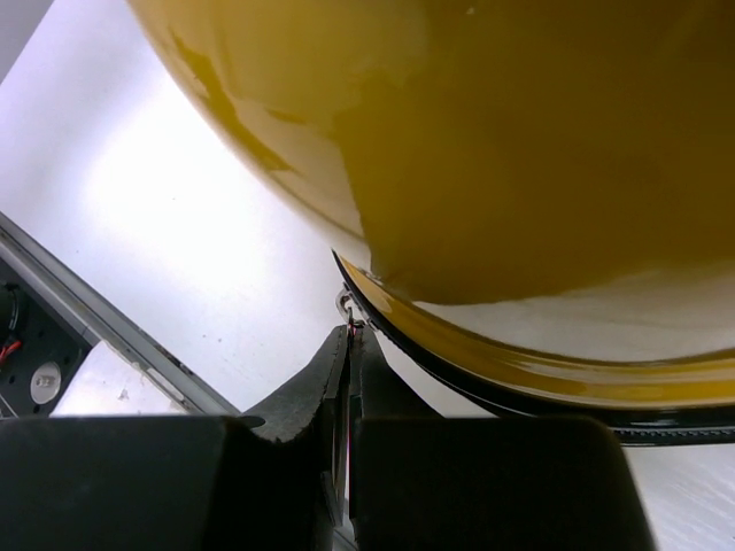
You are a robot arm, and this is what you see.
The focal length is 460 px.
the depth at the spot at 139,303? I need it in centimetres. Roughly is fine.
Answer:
32 centimetres.
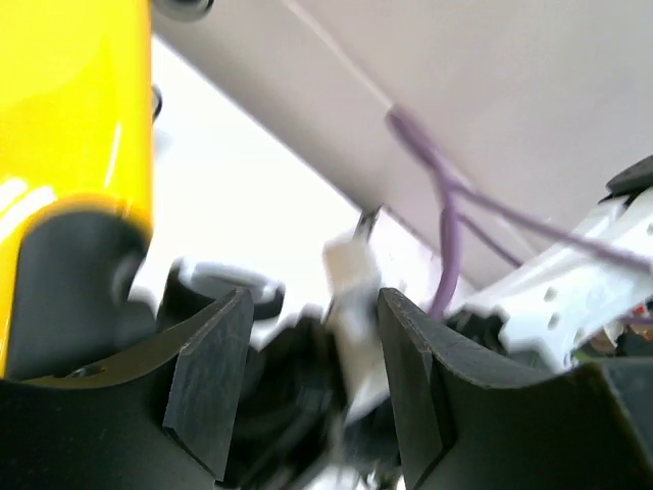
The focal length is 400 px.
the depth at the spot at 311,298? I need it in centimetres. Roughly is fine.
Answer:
48 centimetres.
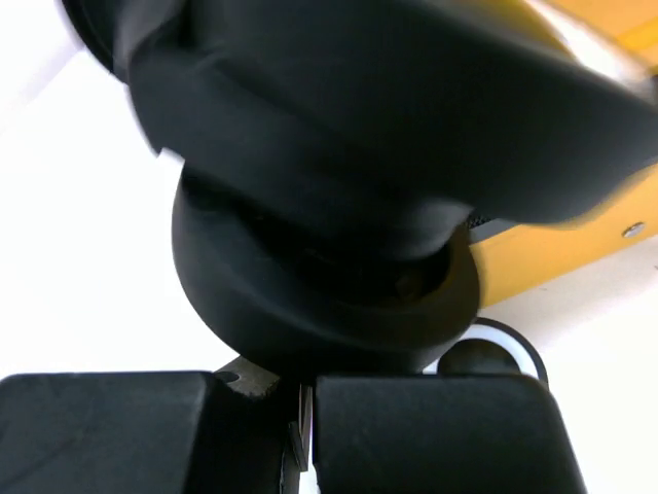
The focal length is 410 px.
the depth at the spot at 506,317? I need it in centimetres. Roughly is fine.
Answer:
22 centimetres.
